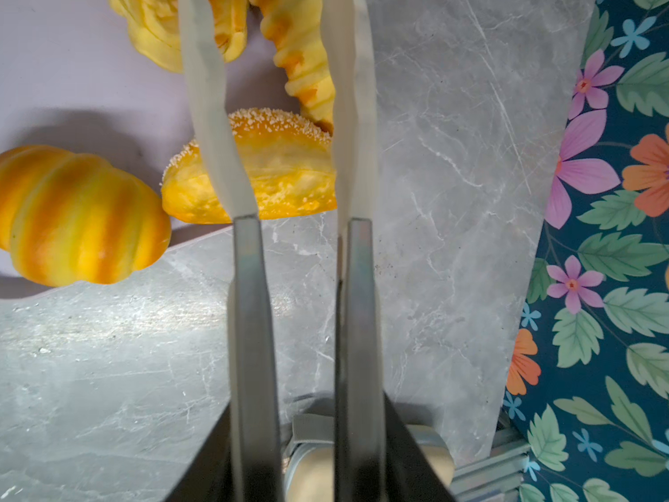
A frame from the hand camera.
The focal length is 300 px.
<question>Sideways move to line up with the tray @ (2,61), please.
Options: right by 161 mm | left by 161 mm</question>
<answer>left by 161 mm</answer>
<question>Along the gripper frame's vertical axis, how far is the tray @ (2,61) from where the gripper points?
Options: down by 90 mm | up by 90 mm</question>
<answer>up by 90 mm</answer>
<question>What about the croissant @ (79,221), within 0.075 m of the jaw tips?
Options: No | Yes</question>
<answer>No</answer>
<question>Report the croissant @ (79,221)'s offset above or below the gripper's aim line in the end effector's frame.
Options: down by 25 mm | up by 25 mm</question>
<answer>up by 25 mm</answer>
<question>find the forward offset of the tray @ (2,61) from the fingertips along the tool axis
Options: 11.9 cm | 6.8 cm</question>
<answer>11.9 cm</answer>
